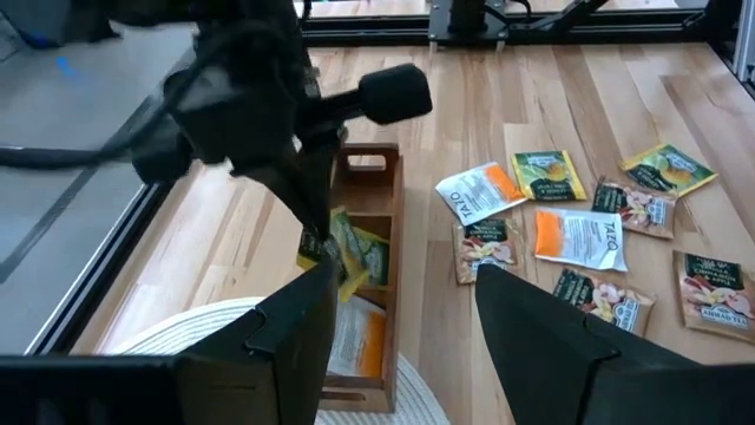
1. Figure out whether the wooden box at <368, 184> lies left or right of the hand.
Left
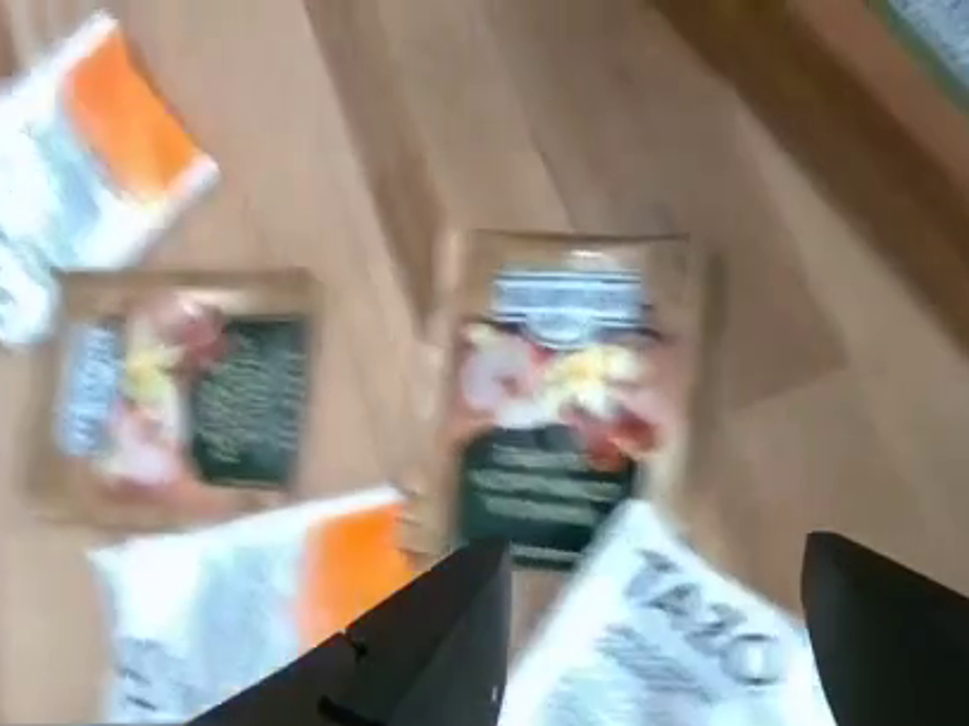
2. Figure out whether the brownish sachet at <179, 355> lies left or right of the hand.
Left
